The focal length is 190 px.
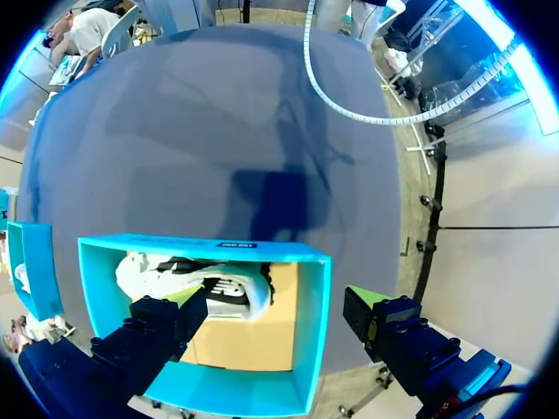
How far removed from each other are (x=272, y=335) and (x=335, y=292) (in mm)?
152

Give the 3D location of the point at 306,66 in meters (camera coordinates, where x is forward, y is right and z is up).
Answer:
(0.382, 0.069, 0.360)

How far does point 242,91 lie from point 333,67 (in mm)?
252

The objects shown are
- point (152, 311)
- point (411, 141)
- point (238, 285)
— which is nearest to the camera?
point (152, 311)

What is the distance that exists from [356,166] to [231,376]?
0.52 meters

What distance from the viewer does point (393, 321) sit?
0.06 m

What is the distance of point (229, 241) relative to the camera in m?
0.28

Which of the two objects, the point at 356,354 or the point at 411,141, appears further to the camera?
the point at 411,141

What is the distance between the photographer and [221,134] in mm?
347

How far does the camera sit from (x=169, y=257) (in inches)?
10.51

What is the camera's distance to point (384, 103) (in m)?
0.40

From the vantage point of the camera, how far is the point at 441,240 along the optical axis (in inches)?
42.39

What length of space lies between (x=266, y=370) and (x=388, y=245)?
15.05 inches

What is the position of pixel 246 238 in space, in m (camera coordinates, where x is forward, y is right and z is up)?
(0.337, -0.058, -0.051)

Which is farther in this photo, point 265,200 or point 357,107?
point 357,107

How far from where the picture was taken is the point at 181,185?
0.33 meters

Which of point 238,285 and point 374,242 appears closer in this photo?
point 238,285

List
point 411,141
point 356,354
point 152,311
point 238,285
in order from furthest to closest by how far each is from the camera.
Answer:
point 411,141
point 356,354
point 238,285
point 152,311

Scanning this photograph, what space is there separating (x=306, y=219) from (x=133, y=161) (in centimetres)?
38.8

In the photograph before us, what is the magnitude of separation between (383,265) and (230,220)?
12.98 inches

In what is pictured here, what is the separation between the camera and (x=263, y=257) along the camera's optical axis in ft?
0.66

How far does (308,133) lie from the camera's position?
1.199 ft

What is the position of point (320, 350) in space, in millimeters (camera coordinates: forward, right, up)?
(197, 54, -181)
